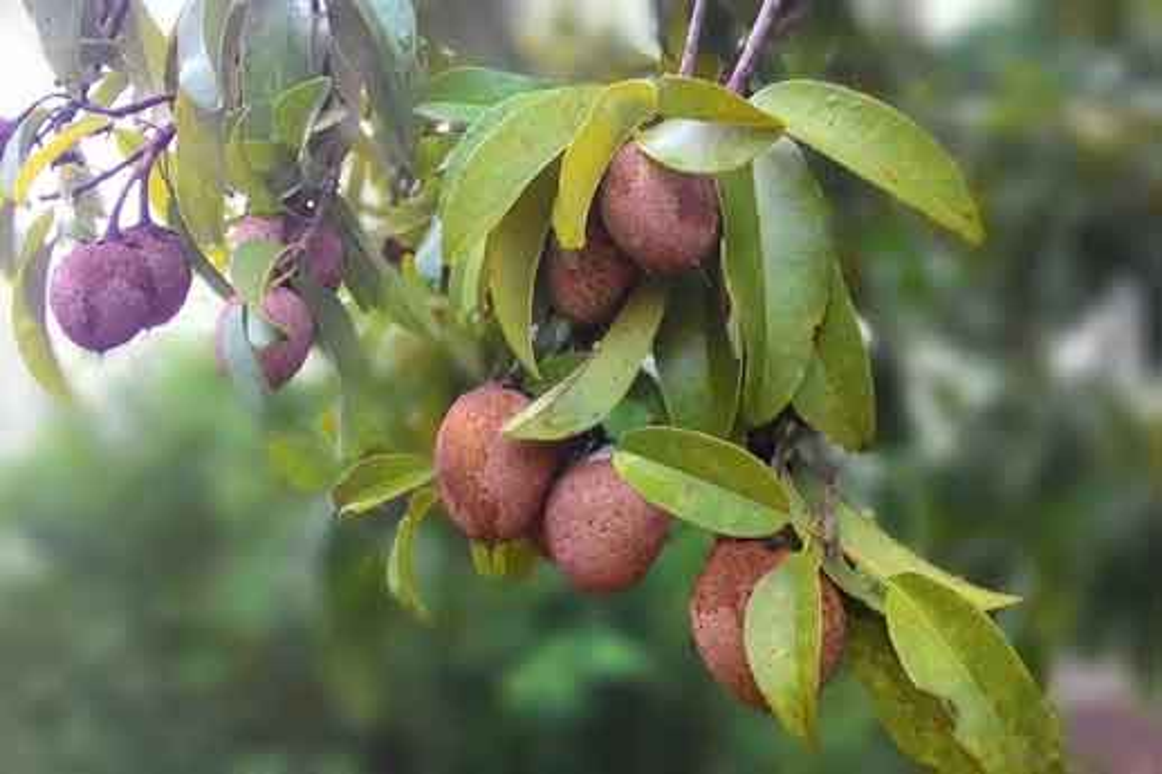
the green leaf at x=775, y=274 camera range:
37.8 inches.
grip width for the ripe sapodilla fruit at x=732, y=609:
2.5 inches.
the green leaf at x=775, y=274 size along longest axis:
4.1 inches.
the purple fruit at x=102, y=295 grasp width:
1.8 inches.
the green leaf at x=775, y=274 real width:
1.6 inches.
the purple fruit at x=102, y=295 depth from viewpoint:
41.9 inches.
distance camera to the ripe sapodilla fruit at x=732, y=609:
38.2 inches.
